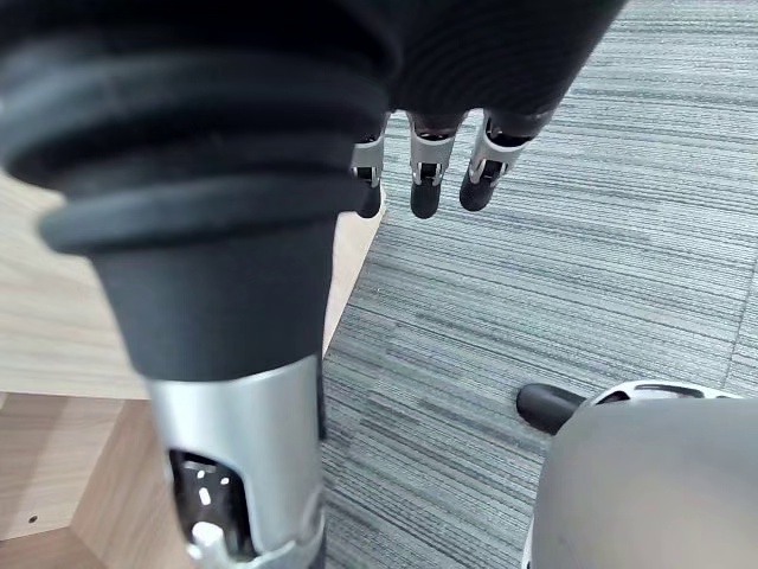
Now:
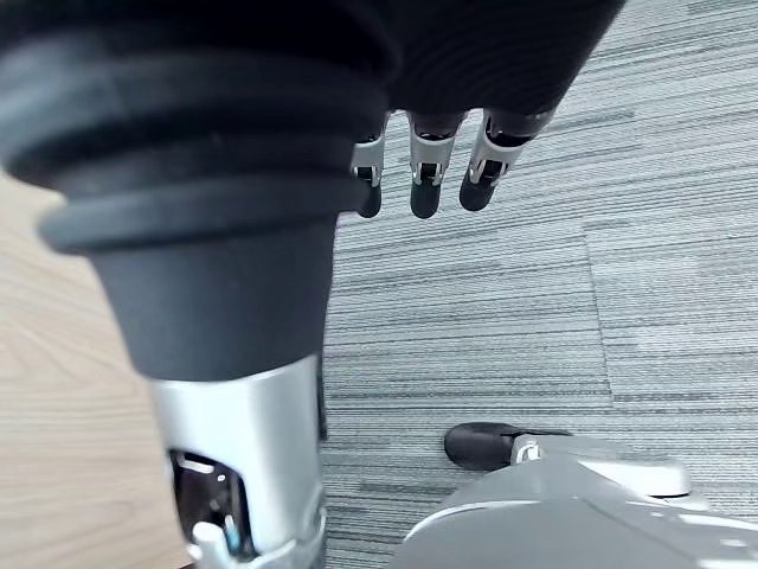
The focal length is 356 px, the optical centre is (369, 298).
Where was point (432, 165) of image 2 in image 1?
on the gripper
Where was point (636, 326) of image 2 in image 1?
out of view
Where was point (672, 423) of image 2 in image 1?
out of view
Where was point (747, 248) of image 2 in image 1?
out of view
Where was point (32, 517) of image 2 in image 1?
hidden
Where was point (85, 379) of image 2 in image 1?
hidden
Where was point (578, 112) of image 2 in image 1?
out of view
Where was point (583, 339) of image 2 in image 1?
[713, 346]
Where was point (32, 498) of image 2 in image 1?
hidden
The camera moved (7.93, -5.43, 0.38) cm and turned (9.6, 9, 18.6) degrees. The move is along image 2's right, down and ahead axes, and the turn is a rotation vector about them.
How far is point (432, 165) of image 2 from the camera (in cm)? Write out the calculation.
In image 1: it moves with the camera, so can't triangulate
Depth by eye ≈ 15.6 cm
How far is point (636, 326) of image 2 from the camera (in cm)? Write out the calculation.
In image 1: out of view, so can't triangulate
Depth by eye ≈ 54.2 cm
